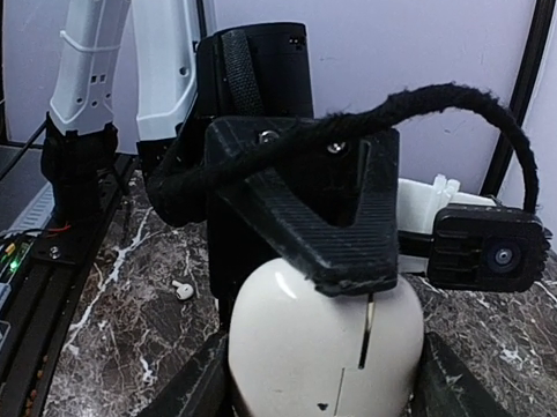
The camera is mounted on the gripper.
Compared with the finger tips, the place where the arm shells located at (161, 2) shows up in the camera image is higher.
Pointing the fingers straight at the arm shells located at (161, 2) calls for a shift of 10.8 centimeters to the left and 7.5 centimeters up.
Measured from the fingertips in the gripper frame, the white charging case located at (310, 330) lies 0.3 centimeters to the left, 1.9 centimeters up and 0.7 centimeters back.
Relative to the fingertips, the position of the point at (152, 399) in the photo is lower.
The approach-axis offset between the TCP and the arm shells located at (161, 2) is 19.4 centimeters.
